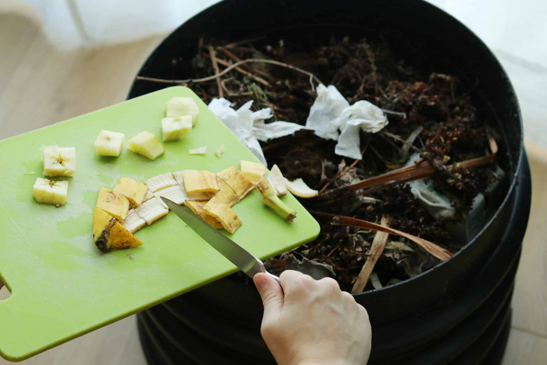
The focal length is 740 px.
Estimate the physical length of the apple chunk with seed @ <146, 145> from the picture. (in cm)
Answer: around 3.5 cm
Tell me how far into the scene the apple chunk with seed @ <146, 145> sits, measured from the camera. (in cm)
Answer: around 69.6 cm
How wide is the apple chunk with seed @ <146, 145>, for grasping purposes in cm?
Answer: around 2.3 cm
